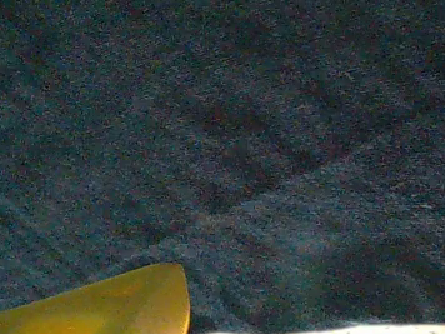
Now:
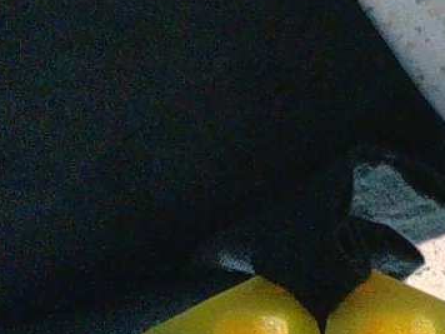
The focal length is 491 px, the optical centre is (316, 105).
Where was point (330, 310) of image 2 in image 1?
on the gripper
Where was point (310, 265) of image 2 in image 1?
on the gripper
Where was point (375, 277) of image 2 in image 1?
on the gripper
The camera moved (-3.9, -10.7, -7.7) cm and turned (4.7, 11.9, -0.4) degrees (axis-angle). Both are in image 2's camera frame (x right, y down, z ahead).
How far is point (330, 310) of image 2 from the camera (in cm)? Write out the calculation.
Same point in image 1: it moves with the camera, so can't triangulate
Estimated depth ≈ 7.1 cm
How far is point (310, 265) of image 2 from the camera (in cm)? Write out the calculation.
Same point in image 1: it moves with the camera, so can't triangulate
Estimated depth ≈ 8.3 cm
